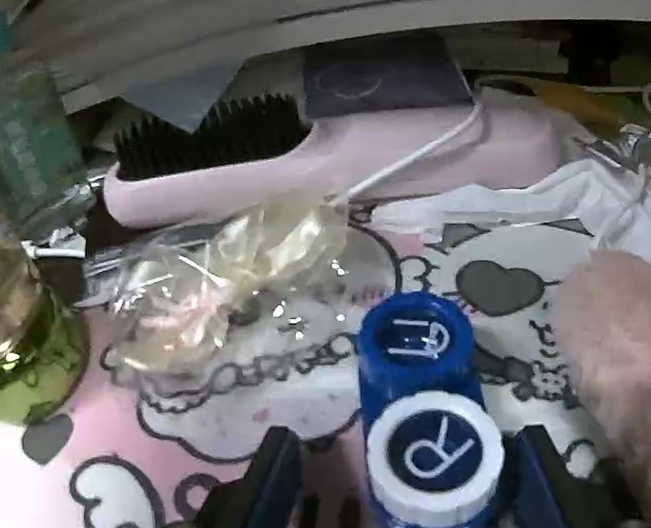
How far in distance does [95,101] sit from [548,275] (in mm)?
226

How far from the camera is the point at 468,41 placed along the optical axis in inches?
9.73

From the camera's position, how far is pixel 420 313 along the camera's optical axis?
0.126 m

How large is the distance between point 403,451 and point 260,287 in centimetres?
7.7

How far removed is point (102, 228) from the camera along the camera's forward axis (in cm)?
22.0

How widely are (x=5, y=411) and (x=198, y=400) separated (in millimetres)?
72

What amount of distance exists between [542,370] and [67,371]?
152 mm

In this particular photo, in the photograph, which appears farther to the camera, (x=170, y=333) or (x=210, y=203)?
(x=210, y=203)

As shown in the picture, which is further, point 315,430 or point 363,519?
point 315,430

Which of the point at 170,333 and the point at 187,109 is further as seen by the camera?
the point at 187,109

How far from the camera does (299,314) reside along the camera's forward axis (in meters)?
0.167

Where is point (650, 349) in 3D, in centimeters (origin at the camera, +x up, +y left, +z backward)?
(-1.9, -7.4, -9.7)

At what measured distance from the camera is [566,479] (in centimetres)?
8.3

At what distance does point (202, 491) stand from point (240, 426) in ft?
0.073

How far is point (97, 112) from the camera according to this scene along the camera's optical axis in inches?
10.05

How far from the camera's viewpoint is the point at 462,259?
0.578 feet

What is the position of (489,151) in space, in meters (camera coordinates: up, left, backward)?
(0.045, -0.062, -0.185)

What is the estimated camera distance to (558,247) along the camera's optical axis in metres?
0.172

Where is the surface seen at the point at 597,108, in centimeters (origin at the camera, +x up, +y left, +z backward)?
(7.9, -12.9, -21.2)

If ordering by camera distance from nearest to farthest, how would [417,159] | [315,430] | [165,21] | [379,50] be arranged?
[315,430], [417,159], [165,21], [379,50]

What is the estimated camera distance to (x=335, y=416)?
5.38 inches

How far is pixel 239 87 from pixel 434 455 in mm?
186

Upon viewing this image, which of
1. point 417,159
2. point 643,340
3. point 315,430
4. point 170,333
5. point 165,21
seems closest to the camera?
point 643,340
